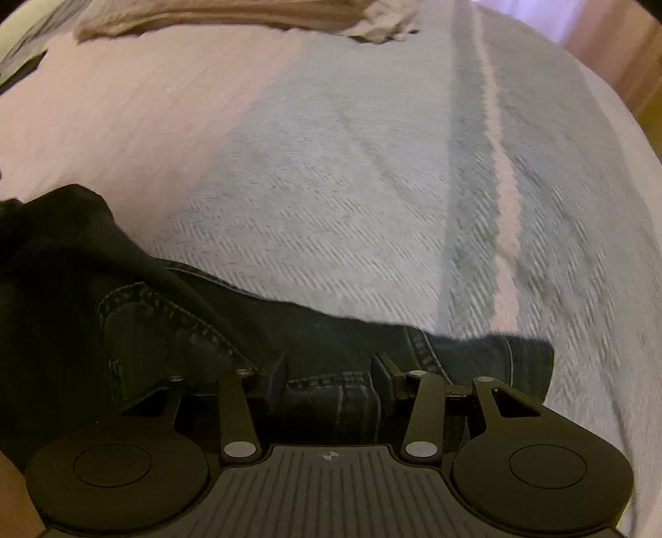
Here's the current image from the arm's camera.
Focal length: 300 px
If I'm looking through this camera, how far away is point [300, 245]? Roughly is fine. Don't use digits.

Twenty-two centimetres.

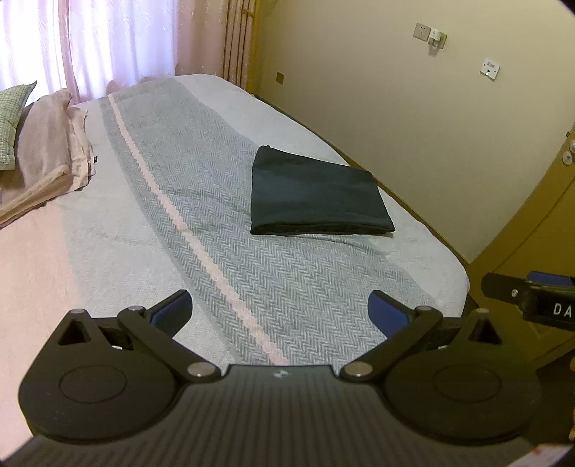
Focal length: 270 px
If I'm looking through this camera, how far away is point [395, 161]? Roughly is fine. Don't use digits.

One hundred sixty-three centimetres.

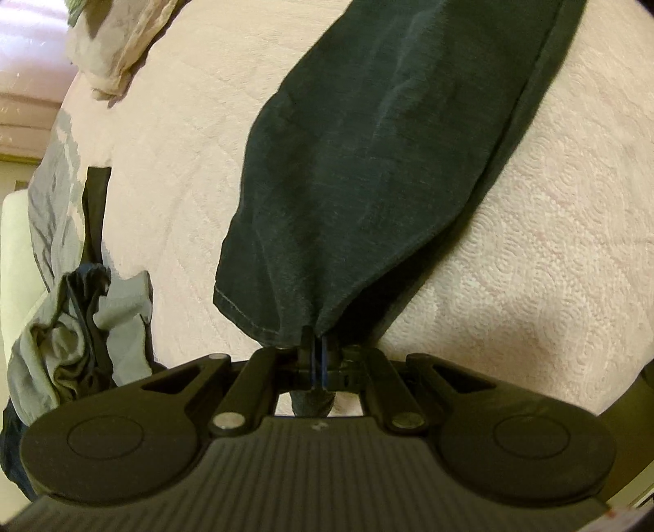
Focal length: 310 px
If I'm looking through this camera, how far away is the bed located at [552, 246]? Roughly is fine. Don't use digits.

Sixteen centimetres.

